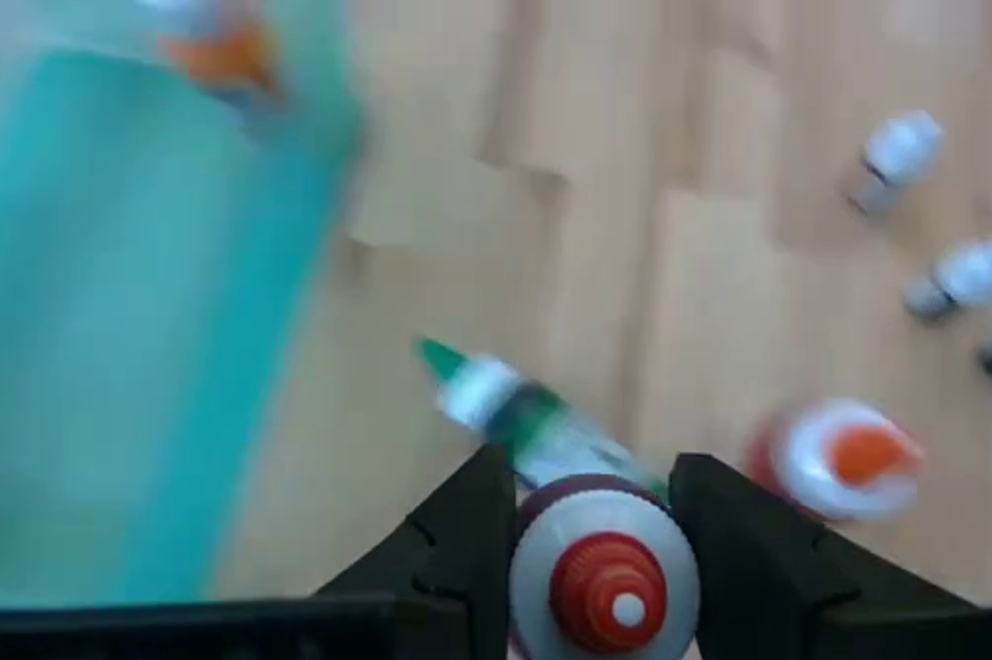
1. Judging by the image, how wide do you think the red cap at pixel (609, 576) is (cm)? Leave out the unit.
1.5
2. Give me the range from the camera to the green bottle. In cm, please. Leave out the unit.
22.4
